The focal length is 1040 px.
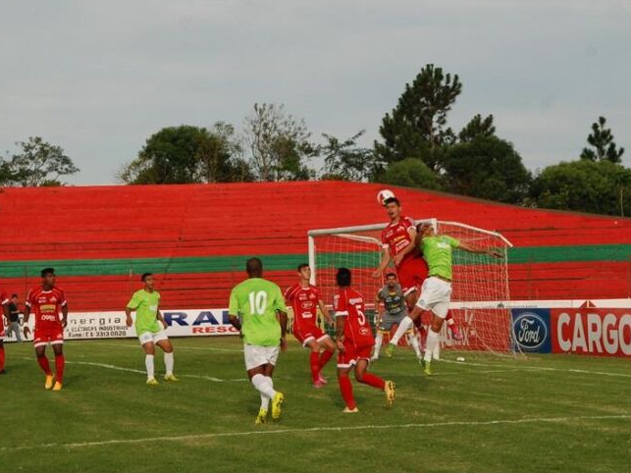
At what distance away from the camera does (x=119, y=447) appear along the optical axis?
36.8 feet

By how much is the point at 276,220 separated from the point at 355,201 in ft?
17.5

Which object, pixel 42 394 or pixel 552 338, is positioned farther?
pixel 552 338

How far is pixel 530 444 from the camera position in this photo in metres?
10.7

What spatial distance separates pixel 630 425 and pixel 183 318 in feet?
107

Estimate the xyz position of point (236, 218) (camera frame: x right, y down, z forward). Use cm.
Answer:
(-452, -104, 5964)

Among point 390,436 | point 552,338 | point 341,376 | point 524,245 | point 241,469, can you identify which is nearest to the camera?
point 241,469

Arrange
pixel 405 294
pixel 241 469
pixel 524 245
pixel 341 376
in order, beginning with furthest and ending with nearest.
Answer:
pixel 524 245
pixel 405 294
pixel 341 376
pixel 241 469

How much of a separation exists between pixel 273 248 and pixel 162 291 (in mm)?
6926

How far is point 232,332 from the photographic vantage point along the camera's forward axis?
1728 inches

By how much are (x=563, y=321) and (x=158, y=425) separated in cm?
1643

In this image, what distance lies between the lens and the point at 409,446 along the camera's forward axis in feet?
35.5

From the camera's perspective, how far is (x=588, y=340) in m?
26.3

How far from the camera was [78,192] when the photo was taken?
63.8 meters

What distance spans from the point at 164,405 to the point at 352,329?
3.36 meters

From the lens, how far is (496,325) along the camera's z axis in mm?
27315

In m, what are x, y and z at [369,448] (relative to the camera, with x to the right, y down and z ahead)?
(0.56, 2.20, 10.71)

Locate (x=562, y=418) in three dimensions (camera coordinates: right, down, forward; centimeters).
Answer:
(301, 222, 1256)

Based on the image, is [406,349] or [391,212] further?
[406,349]

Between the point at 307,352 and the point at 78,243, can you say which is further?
the point at 78,243

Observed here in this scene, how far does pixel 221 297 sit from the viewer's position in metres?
50.8

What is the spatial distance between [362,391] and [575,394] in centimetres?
330

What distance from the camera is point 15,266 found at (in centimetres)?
5318
